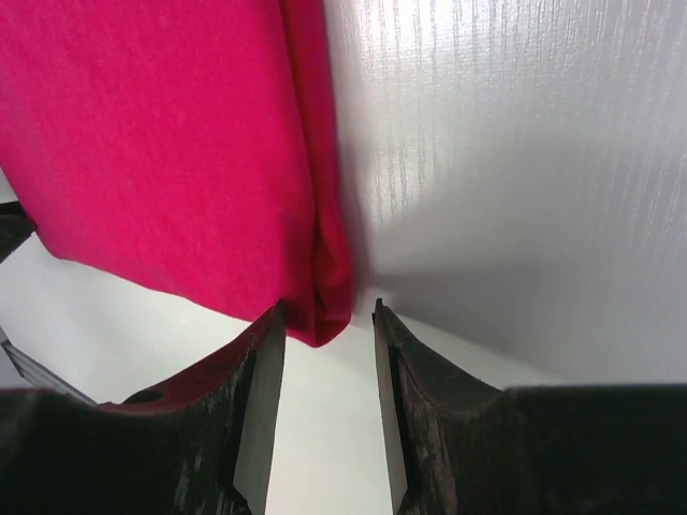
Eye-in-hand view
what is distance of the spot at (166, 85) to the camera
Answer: It's roughly 14.4cm from the lens.
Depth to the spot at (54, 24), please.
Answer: Maybe 16.1cm.
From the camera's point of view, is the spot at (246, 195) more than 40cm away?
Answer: no
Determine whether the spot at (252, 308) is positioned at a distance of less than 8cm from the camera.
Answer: no
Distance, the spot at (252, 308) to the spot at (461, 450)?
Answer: My estimate is 13.5cm.
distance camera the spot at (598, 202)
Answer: Depth: 10.1cm.
